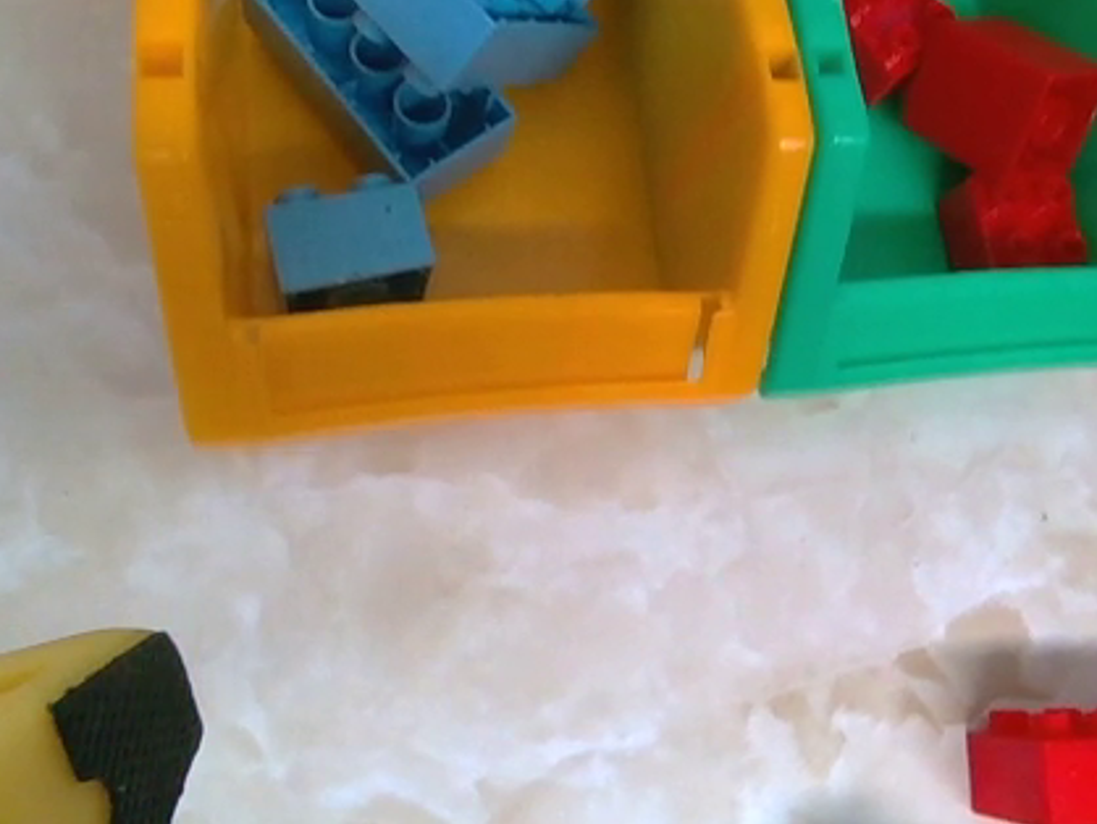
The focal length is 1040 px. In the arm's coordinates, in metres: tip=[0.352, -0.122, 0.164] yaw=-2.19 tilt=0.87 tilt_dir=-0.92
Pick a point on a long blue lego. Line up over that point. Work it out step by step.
Long blue lego: at (421, 132)
Going straight down, the gripper lands at: (464, 696)
Gap right in the image ≈ -0.023 m
Gap up in the image ≈ 0.122 m
Image right, in the arm's axes = (cos(yaw), sin(yaw)) = (cos(-2.19), sin(-2.19)) = (-0.580, -0.814)
Image up, in the arm's axes = (-sin(yaw), cos(yaw)) = (0.814, -0.580)
Move = gap right × image right + gap up × image up = -0.023 × (-0.580, -0.814) + 0.122 × (0.814, -0.580) = (0.113, -0.052) m
New position = tip + move = (0.352, -0.122) + (0.113, -0.052) = (0.465, -0.174) m
Length of the move = √(0.113² + (-0.052)²) = 0.124 m
Lined up before moving (within 0.02 m)? 0.124 ≥ 0.02, so no
